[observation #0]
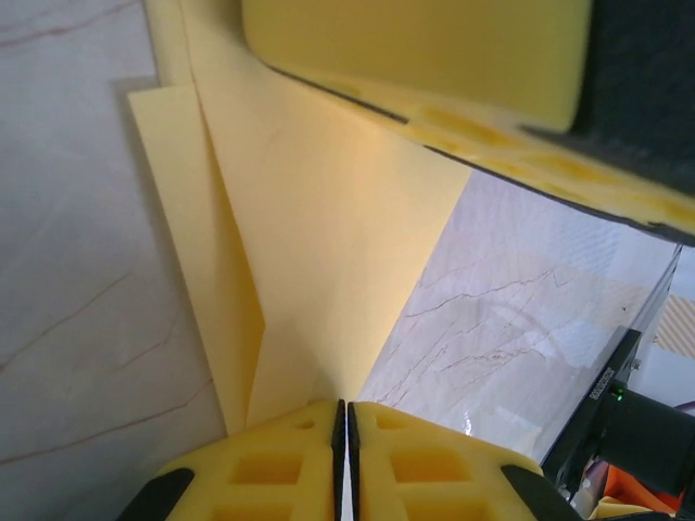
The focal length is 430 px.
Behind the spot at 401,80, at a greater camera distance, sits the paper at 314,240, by 1.6 in.
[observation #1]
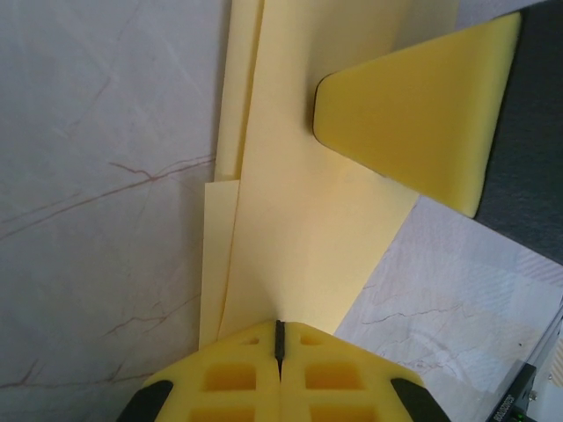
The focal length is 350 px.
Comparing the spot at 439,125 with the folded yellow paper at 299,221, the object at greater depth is the folded yellow paper at 299,221.
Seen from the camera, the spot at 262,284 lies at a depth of 3.4 in.
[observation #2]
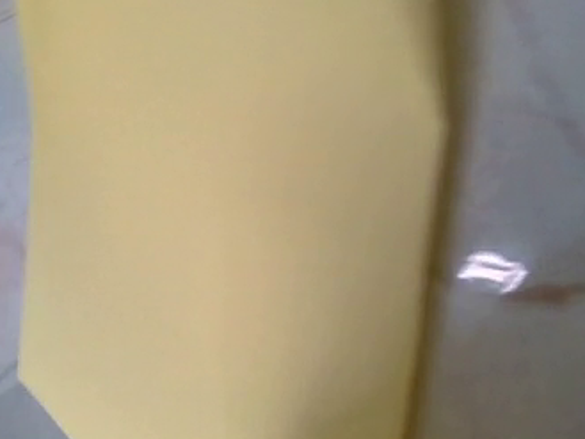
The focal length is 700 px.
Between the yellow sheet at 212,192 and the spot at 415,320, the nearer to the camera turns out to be the spot at 415,320.
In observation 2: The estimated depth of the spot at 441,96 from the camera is 2.6 in.
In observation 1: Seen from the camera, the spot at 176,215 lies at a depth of 2.7 in.
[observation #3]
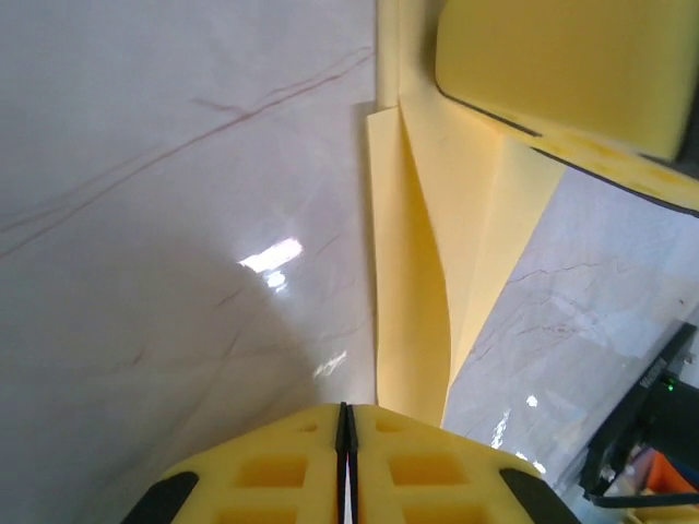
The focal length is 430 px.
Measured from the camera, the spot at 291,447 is 2.7 in away.
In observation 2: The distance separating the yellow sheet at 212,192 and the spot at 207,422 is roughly 1.7 in.
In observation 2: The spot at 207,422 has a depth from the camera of 4.7 in.
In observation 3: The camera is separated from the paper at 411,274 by 3.9 in.
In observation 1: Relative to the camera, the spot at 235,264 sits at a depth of 3.2 in.
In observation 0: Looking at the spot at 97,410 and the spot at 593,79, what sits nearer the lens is the spot at 593,79.
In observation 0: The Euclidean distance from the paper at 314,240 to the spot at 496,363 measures 4.6 in.
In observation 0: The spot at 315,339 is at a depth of 3.3 in.
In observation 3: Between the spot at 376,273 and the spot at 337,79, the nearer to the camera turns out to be the spot at 337,79.
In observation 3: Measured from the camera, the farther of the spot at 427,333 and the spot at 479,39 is the spot at 427,333.
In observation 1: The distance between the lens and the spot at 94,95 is 2.2 in.
